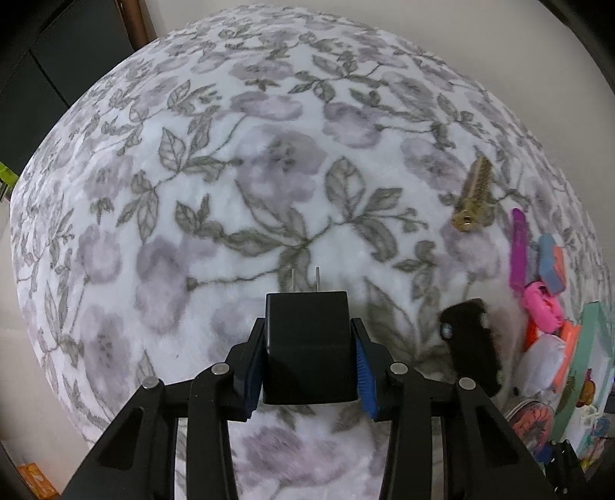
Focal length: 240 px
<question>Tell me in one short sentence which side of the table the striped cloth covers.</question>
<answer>The cloth on the table isn't striped; it has a floral pattern of flowers and leaves.</answer>
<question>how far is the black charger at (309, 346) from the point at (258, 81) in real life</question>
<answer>238 millimeters.</answer>
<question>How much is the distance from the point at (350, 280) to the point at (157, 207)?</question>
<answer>144 millimeters.</answer>
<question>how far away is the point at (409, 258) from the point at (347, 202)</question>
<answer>55 millimeters.</answer>
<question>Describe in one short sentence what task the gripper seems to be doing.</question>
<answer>The gripper seems to be picking up or placing a black, two-pronged plug adapter.</answer>
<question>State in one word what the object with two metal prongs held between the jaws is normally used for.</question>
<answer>Charging</answer>
